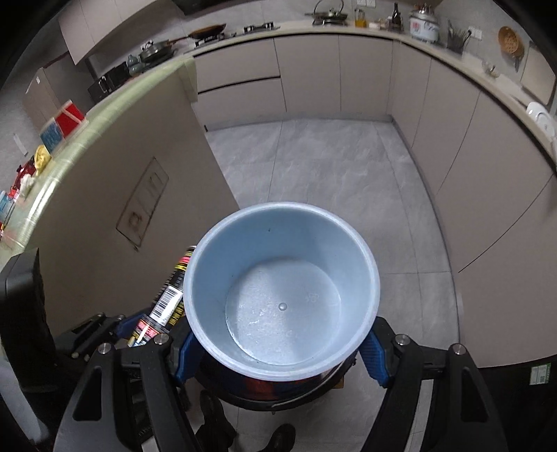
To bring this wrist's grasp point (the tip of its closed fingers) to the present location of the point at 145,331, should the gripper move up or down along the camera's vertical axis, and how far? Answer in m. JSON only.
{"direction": "down", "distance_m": 0.029}

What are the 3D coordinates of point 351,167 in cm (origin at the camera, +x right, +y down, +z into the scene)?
(43.8, -44.5, 121.4)

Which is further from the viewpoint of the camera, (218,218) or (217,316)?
(218,218)

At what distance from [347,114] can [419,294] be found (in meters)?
1.401

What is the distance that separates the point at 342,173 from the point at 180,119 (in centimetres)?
97.6

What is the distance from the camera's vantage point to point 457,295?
0.700 metres

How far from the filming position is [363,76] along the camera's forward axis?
1.098 m

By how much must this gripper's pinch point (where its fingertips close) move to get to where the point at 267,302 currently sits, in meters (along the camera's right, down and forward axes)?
(-0.008, -0.001, -0.013)

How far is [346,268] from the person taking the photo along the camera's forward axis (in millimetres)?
104

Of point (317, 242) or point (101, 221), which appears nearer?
point (317, 242)

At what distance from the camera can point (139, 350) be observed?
67 millimetres

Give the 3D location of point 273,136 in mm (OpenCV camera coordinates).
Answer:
(-51, -775, 1487)

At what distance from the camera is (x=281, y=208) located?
109 millimetres

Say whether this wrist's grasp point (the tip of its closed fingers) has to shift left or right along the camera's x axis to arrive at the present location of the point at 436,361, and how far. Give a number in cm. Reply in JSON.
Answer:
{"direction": "right", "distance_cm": 6.4}

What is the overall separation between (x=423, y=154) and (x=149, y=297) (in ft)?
4.630

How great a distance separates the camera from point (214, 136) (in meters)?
1.649

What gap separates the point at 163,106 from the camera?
36.0cm

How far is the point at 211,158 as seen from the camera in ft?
2.113

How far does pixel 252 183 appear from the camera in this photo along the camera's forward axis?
1264 millimetres

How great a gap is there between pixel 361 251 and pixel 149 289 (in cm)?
43.5

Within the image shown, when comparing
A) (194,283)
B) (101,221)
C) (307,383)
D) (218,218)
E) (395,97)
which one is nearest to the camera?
(194,283)

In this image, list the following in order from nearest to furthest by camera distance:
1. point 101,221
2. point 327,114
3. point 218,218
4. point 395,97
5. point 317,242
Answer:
point 317,242 → point 101,221 → point 218,218 → point 395,97 → point 327,114

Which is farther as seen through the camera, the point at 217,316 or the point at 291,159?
the point at 291,159

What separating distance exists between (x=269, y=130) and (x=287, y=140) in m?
0.234

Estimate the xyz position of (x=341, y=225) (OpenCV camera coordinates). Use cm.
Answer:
(3.0, -0.7, 10.1)

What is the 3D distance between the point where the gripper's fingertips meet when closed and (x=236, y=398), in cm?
15.7

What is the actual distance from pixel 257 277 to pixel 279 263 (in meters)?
0.016
